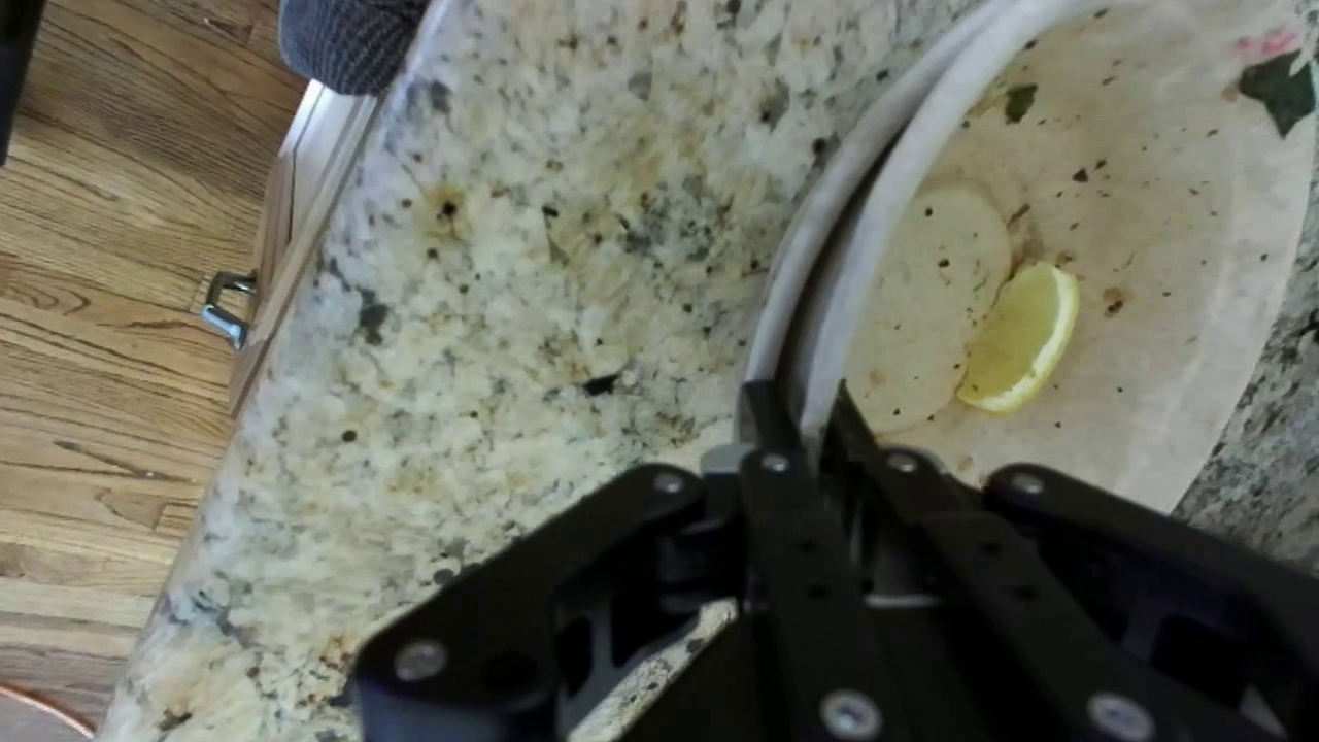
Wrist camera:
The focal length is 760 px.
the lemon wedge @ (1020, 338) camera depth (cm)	26.3
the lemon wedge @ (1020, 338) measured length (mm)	54
